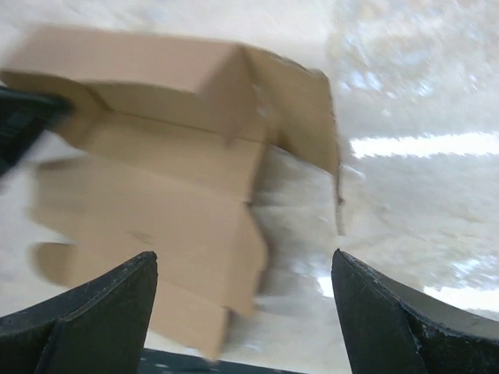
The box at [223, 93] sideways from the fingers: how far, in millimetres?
left by 11 millimeters
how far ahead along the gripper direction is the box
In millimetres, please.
99 millimeters
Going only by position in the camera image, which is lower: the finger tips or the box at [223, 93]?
the finger tips
